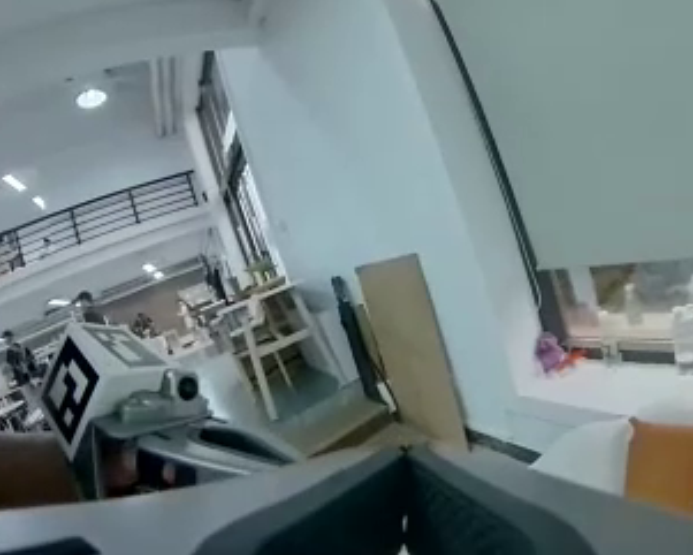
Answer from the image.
Question: For the log: distance between the point at (x=116, y=355) and the point at (x=613, y=367), in cm?
Answer: about 139.5 centimeters

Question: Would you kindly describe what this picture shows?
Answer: It shows a tilted view of a bright, white-walled indoor space with a railed upper level, a box with a black-and-white square marker on the left, a brown panel leaning against the wall, and a window with a lowered blind on the right.

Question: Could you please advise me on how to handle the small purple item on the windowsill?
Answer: Grip it gently around its middle and lift it straight up, in case it is soft or delicate.

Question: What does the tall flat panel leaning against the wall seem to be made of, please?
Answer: It seems to be made of wood, such as plywood or a similar board.

Question: Tell me which of the cushion at (x=671, y=461) and the point at (x=351, y=390) sits nearer to the lens.
Answer: the cushion at (x=671, y=461)

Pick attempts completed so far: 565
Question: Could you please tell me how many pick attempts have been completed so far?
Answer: 565 pick attempts

